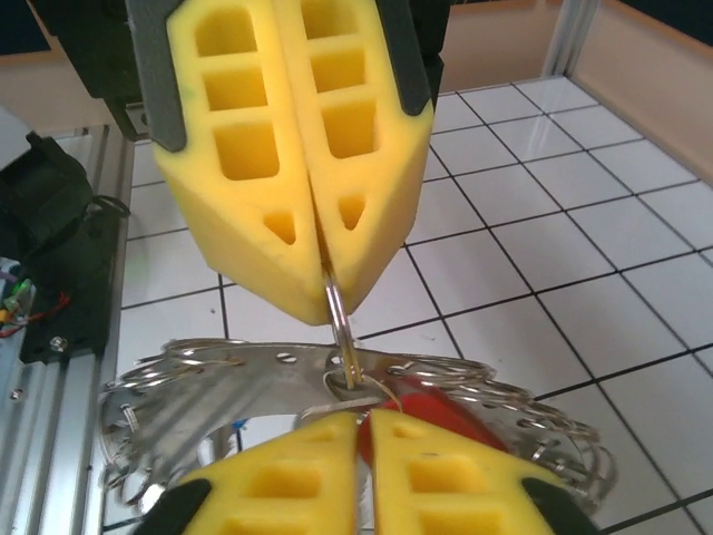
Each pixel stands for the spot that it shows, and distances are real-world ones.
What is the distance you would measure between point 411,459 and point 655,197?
0.599 m

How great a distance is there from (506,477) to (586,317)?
0.408 metres

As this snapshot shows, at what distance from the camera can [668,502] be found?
313mm

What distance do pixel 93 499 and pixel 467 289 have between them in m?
0.362

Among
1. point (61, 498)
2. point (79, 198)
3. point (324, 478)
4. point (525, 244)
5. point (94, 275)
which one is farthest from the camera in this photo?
point (525, 244)

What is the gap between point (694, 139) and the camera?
599 millimetres

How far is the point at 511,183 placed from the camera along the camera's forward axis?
1.825 feet

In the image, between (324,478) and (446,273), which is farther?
(446,273)

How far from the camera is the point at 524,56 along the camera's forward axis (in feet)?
2.510

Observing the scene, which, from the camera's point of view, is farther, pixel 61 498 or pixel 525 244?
pixel 525 244

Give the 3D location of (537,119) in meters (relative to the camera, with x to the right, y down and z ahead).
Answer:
(0.272, -0.228, 0.656)

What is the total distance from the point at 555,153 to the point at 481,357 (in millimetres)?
352

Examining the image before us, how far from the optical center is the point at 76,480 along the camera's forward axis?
32.8 centimetres

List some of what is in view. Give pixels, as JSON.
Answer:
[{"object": "keyring", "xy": [338, 322]}]

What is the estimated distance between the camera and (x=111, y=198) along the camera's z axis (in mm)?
514

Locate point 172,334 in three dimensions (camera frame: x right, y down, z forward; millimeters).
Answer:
(-173, 59, 413)

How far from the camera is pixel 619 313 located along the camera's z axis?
16.60 inches

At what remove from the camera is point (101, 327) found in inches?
16.02
